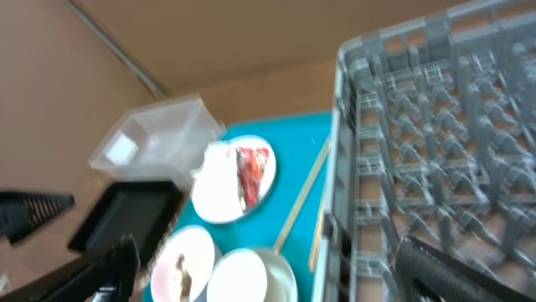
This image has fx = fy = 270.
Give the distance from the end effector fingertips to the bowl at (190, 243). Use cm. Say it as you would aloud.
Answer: forty-one centimetres
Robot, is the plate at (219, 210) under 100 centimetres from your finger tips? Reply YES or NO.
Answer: YES
